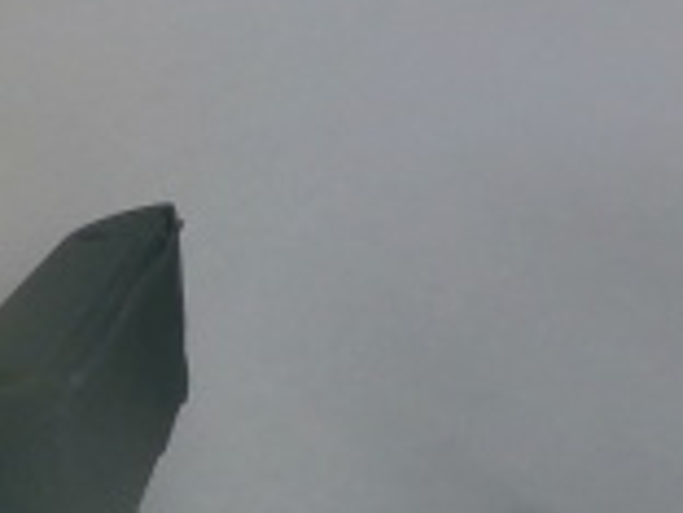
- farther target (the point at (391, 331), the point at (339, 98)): point at (339, 98)
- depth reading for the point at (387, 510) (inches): 6
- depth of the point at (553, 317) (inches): 7
